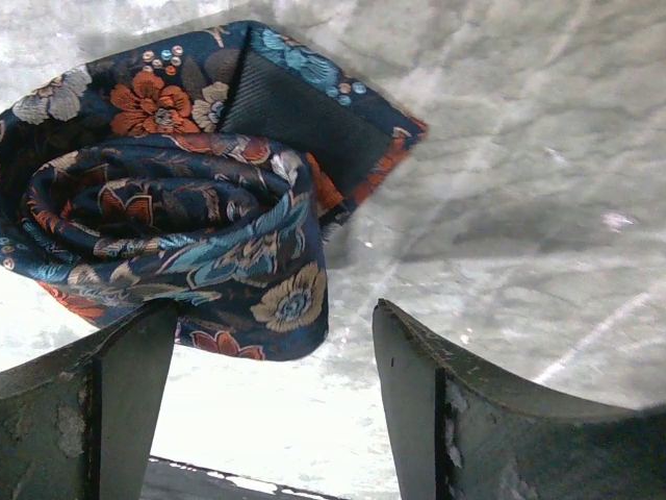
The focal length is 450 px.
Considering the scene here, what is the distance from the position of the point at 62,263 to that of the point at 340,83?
0.294 ft

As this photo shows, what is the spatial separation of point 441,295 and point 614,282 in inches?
2.18

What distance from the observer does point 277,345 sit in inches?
5.66

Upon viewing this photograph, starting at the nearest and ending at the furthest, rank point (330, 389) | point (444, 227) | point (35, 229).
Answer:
point (35, 229), point (444, 227), point (330, 389)

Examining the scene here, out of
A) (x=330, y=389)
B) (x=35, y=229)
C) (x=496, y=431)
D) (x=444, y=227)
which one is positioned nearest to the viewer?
(x=496, y=431)

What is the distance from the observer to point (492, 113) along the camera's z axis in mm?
130

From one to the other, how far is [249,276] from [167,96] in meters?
0.060

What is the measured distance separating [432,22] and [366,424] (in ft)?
0.617

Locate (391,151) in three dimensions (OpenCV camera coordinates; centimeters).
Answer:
(1.7, -2.9, 13.7)

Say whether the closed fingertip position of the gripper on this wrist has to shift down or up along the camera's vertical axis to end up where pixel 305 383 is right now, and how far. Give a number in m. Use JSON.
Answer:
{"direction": "down", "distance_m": 0.048}

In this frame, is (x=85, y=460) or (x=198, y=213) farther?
(x=198, y=213)

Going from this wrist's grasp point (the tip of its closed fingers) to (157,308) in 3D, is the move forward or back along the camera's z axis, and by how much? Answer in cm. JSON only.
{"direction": "back", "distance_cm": 2.4}

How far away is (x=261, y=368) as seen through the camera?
220 mm

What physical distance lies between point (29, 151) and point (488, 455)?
14.0 cm

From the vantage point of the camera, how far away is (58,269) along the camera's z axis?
11.0 centimetres

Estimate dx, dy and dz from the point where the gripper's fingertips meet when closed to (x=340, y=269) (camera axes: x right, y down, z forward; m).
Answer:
(0.023, -0.011, 0.025)

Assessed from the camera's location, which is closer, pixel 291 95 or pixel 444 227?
pixel 291 95

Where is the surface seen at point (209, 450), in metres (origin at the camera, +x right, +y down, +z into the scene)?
(-0.080, 0.130, 0.284)

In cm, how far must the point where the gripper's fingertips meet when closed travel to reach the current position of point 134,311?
4.5

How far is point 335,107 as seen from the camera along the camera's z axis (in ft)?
0.426

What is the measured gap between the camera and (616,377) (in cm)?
18.4

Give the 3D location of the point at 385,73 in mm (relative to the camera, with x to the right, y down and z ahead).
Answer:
(14, -49, 127)

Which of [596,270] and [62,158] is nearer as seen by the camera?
[62,158]

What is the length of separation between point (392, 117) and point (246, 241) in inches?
2.19

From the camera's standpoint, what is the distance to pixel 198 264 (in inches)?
4.43

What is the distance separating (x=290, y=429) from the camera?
0.818 ft

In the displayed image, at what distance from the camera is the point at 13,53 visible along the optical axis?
0.138 m
